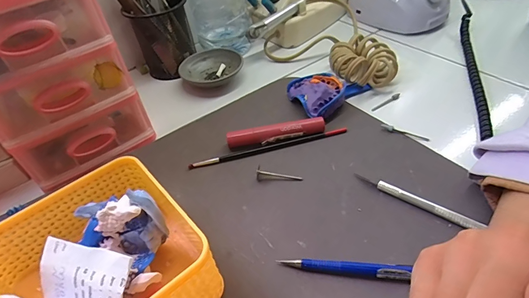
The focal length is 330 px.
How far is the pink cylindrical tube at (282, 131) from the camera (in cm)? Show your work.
Edges: (226, 141), (325, 123)
Real size parallel to the image plane: about 10.9 cm
Size in pixels = sqrt((325 - 226)^2 + (141 - 123)^2) = 101 px
Distance = focal length * real size / size in pixels = 330 * 10.9 / 101 = 35.6 cm
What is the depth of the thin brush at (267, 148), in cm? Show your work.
Edges: (188, 167), (347, 130)
Real size parallel to the image plane: about 17.4 cm
Size in pixels = sqrt((347 - 188)^2 + (167 - 130)^2) = 163 px
Distance = focal length * real size / size in pixels = 330 * 17.4 / 163 = 35.2 cm
